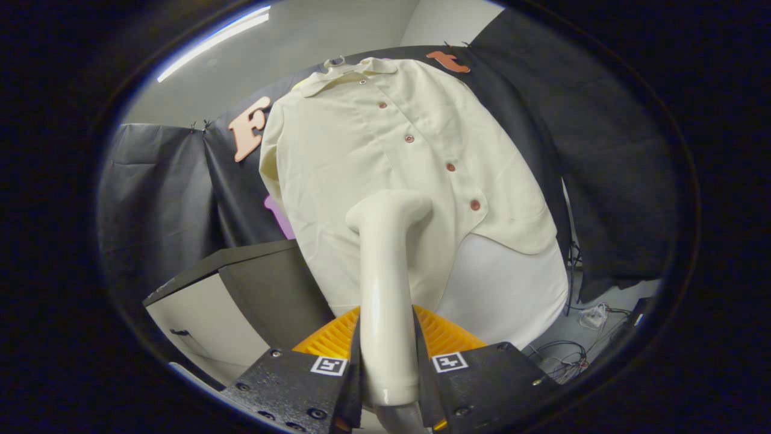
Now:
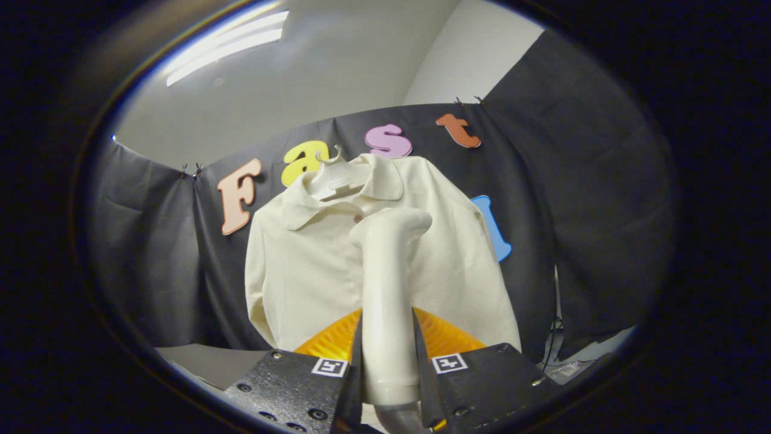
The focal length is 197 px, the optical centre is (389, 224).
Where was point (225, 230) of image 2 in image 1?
[237, 157]
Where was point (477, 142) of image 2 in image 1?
[467, 69]
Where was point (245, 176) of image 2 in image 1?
[255, 111]
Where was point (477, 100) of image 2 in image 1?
[464, 44]
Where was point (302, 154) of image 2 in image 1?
hidden
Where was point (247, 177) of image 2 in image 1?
[257, 111]
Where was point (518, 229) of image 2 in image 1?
[520, 139]
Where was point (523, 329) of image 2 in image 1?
hidden
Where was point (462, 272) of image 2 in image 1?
[456, 113]
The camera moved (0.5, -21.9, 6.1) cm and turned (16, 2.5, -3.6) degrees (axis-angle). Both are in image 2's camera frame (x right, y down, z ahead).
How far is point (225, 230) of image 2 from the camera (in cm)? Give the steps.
Same point in image 1: (237, 157)
Lens distortion: too large to triangulate
Depth ≈ 61.4 cm
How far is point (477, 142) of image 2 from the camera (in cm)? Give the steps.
Same point in image 1: (467, 69)
Lens distortion: too large to triangulate
Depth ≈ 86.7 cm
